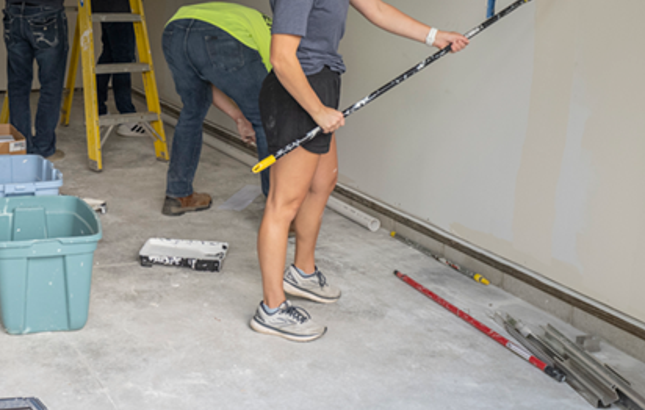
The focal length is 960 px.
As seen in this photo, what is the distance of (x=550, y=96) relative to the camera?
3.48 m

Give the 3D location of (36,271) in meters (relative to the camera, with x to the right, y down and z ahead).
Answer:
(-0.89, 0.21, 2.93)

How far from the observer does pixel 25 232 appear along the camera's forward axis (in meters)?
3.23

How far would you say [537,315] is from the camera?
11.7 feet

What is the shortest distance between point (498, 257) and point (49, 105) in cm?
242

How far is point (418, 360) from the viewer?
3.12m

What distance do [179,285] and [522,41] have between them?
1.52m

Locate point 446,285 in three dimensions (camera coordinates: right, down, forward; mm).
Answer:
(449, 295, 3784)

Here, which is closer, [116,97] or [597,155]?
[597,155]

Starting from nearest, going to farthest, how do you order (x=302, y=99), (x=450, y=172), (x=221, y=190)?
(x=302, y=99)
(x=450, y=172)
(x=221, y=190)

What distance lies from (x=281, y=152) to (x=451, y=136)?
1198 mm

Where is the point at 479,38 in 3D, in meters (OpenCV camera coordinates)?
(0.58, -0.64, 3.76)

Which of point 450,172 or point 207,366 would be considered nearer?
point 207,366

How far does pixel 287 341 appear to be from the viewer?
3.16 m

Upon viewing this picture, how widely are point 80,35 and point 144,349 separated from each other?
2.76 metres

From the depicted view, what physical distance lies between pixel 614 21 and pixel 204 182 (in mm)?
2387

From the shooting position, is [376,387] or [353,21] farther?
[353,21]

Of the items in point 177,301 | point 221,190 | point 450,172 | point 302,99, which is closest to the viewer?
point 302,99

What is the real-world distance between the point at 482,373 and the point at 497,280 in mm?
796

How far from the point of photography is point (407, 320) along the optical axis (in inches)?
135

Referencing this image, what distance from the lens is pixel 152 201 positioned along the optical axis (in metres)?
4.60

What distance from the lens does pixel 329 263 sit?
12.8 feet

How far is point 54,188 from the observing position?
3.32 metres
